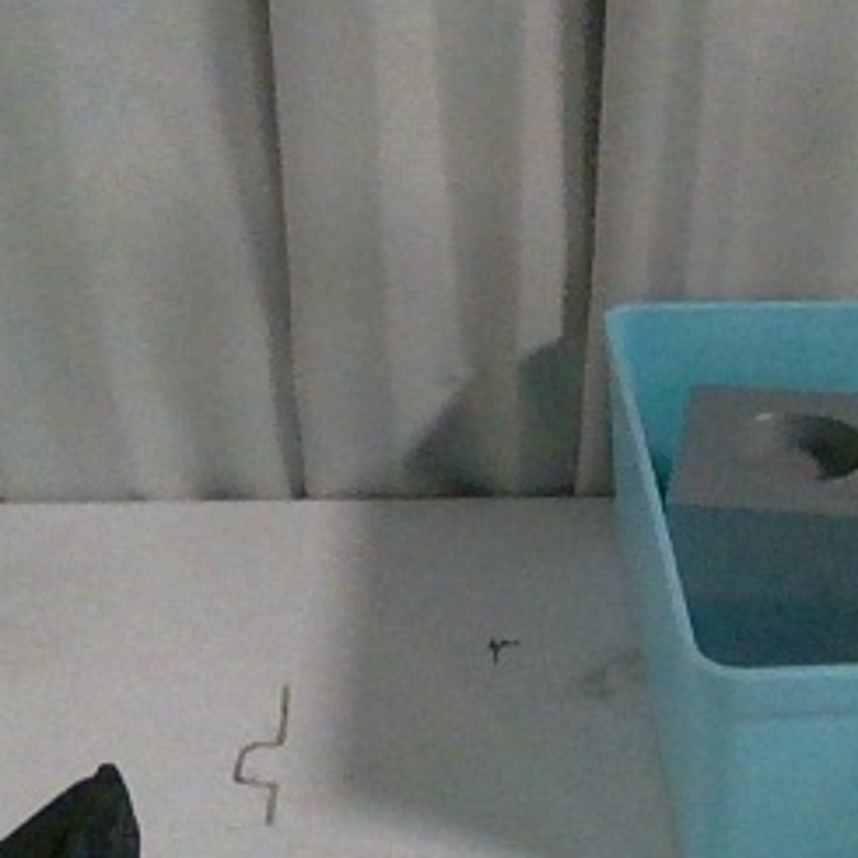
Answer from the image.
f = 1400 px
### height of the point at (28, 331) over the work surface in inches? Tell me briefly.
Measured up from the work surface, the point at (28, 331) is at 3.4 inches.

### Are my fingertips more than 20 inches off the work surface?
No.

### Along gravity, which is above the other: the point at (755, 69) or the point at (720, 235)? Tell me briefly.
The one that's higher is the point at (755, 69).

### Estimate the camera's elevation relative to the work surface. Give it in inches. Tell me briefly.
The lens's height over the work surface is 13.2 inches.

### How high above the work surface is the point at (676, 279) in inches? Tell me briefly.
Relative to the work surface, the height of the point at (676, 279) is 4.5 inches.

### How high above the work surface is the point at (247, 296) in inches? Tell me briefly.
Measured up from the work surface, the point at (247, 296) is at 3.9 inches.

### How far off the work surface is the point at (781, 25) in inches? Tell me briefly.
The point at (781, 25) is 8.4 inches above the work surface.

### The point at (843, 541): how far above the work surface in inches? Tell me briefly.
The point at (843, 541) is 3.1 inches above the work surface.

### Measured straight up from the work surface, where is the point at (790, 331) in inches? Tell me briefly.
Measured up from the work surface, the point at (790, 331) is at 3.7 inches.

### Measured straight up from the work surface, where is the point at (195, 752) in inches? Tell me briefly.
Relative to the work surface, the height of the point at (195, 752) is 0.0 inches.

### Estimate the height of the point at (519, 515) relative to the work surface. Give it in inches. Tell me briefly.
Measured up from the work surface, the point at (519, 515) is at 0.0 inches.

